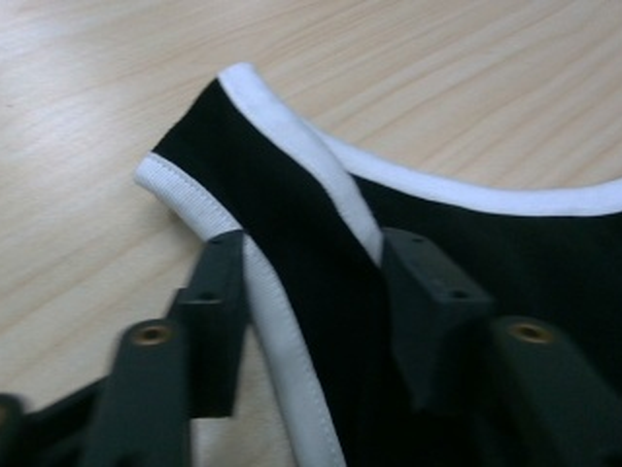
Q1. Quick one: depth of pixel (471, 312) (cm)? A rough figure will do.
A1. It's 7 cm away.

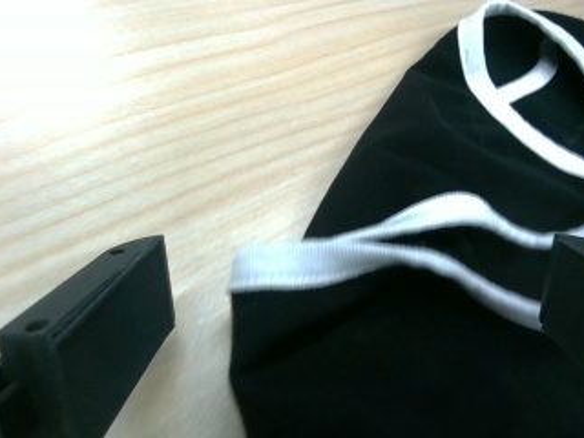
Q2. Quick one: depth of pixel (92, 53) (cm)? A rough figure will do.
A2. It's 16 cm away.

